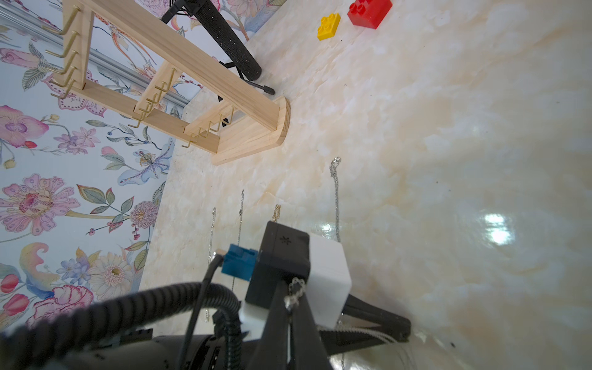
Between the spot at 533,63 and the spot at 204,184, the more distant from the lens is the spot at 204,184.
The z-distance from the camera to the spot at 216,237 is 16.4 inches.
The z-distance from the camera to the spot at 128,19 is 8.1 inches.
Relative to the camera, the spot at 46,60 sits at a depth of 24.6 inches.
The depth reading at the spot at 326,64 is 12.6 inches.
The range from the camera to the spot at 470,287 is 6.1 inches.
